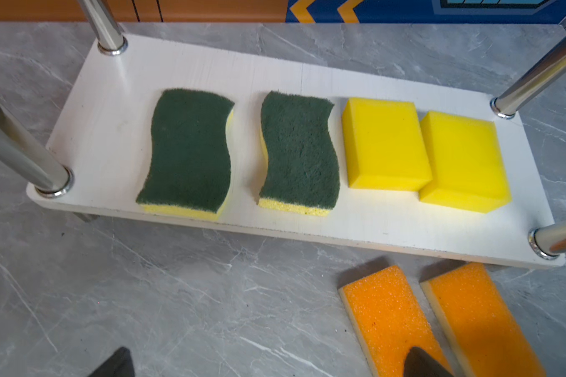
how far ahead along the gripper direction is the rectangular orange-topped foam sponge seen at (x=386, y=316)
5.4 inches ahead.

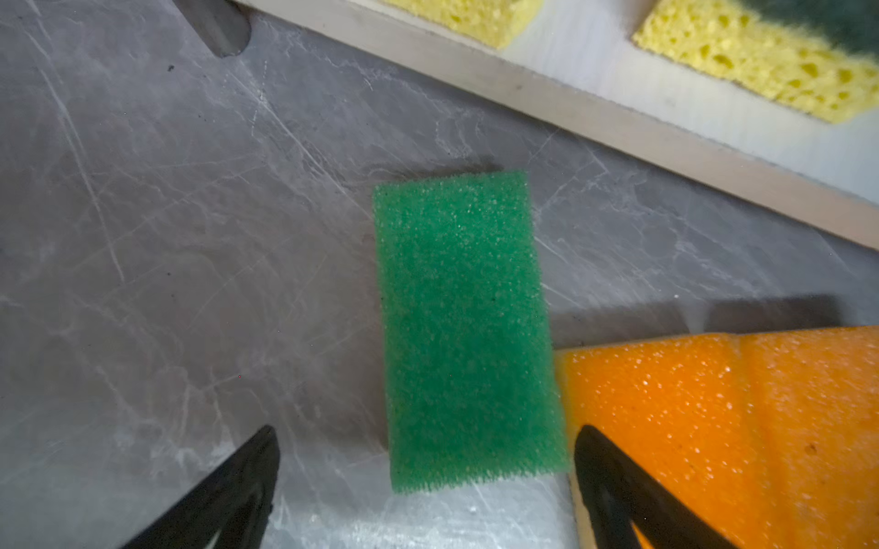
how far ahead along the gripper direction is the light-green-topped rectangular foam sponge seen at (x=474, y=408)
0.8 inches ahead.

